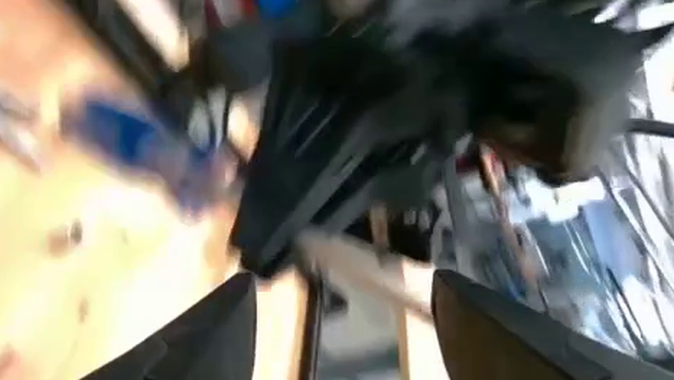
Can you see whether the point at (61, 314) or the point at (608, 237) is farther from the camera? The point at (608, 237) lies farther out.
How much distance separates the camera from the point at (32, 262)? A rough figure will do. Depth: 0.34 meters.
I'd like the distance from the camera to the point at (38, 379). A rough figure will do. Roughly 0.32 meters from the viewpoint.
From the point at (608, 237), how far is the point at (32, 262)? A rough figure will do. ~3.97 meters
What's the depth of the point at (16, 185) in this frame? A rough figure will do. The point at (16, 185) sits about 0.35 meters away.
